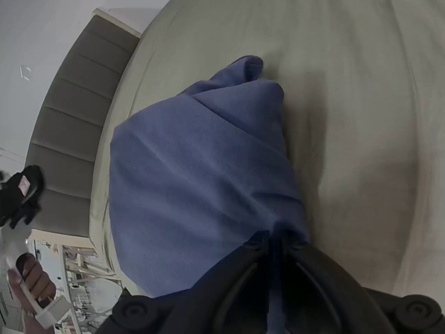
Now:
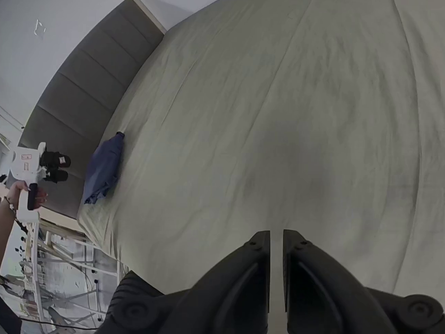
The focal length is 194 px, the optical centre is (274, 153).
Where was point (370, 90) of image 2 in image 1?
[309, 13]
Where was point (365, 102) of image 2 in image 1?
[300, 31]
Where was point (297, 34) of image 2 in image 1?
out of view
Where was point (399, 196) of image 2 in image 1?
[372, 189]
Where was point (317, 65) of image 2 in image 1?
[245, 12]
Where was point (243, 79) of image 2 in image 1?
[177, 59]
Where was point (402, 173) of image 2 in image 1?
[375, 140]
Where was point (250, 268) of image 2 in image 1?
on the gripper
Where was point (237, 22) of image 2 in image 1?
[187, 3]
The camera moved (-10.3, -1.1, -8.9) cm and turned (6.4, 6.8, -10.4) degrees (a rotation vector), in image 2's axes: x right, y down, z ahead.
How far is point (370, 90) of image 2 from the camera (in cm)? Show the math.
Match in image 1: (309, 13)
Lens distortion: too large to triangulate
Depth ≈ 24.6 cm
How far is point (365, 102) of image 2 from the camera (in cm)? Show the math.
Match in image 1: (300, 31)
Lens distortion: too large to triangulate
Depth ≈ 24.2 cm
